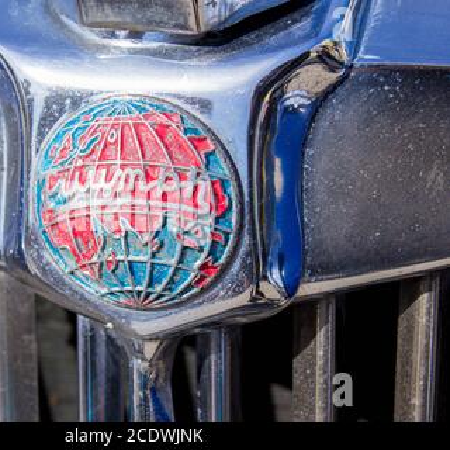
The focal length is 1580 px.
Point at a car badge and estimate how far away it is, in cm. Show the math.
Pixel: (135, 203)
Edge pixels: (73, 113), (200, 290)
Apparent size = √((200 - 73)² + (290 - 113)²) = 218 px
Physical size ≈ 5.1 cm
Depth = focal length · physical size / apparent size = 1580 · 5.1 / 218 = 37.0 cm
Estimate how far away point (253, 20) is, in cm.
37.2
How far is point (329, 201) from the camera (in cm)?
38.0
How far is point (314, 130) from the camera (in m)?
0.38
